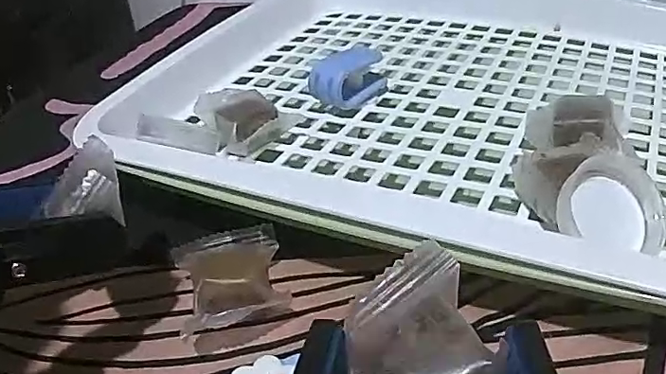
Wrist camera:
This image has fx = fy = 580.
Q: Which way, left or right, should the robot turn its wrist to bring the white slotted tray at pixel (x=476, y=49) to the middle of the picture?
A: Right
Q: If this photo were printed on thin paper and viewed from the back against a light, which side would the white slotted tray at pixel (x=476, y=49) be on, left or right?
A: Left
